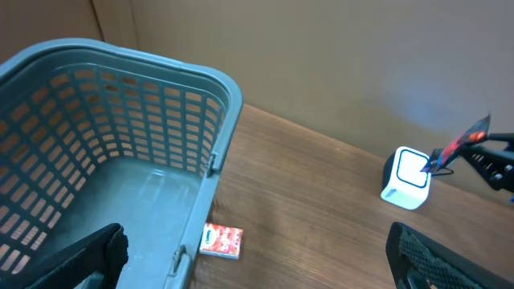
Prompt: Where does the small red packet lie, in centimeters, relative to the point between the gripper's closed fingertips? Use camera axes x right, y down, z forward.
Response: (-6.7, 14.7, 38.0)

